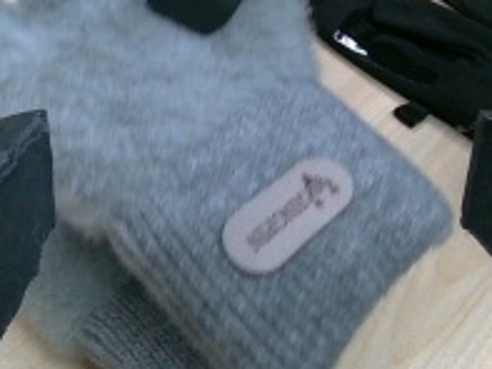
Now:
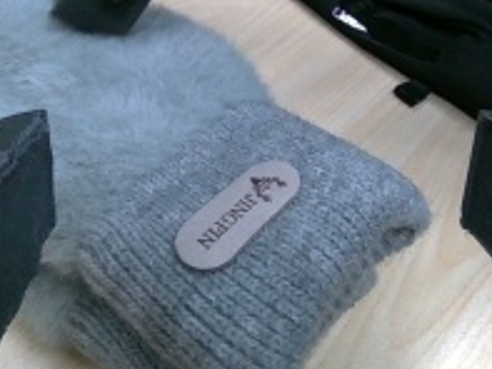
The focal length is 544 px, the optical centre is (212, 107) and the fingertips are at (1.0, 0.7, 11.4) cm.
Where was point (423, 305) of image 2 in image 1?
[422, 320]
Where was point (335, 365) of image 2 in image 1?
out of view
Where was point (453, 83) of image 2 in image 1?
[451, 105]
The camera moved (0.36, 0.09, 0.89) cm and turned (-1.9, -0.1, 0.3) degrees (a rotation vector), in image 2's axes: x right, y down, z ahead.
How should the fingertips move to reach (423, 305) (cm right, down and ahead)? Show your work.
Same point in image 1: (422, 320)
Lens distortion: small
Without the rotation = (422, 320) rotated by (1.9, 0.1, -0.3) degrees = (422, 299)
Shift in y = 299 - 305 = -6 px, too small to triangulate
Depth ≈ 19.5 cm
Right of the camera = (x - centre x) * depth / focal length = (423 - 212) * 19.5 / 544 = 7.6 cm
Down from the camera = (y - centre y) * depth / focal length = (305 - 107) * 19.5 / 544 = 7.1 cm
Offset = (right, down, depth) - fingertips = (7.6, 7.1, 19.5) - (1.0, 0.7, 11.4) = (6.6, 6.4, 8.1) cm
Would the fingertips close on that exact spot? no
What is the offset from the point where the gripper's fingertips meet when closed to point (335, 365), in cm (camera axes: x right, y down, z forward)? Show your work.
Same point in image 1: out of view, so can't triangulate
Depth ≈ 17.7 cm
Right of the camera = (x - centre x) * depth / focal length = (335 - 212) * 17.7 / 544 = 4.0 cm
Down from the camera = (y - centre y) * depth / focal length = (365 - 107) * 17.7 / 544 = 8.4 cm
Offset = (right, down, depth) - fingertips = (4.0, 8.4, 17.7) - (1.0, 0.7, 11.4) = (3.0, 7.7, 6.3) cm
Would the fingertips close on that exact spot? no
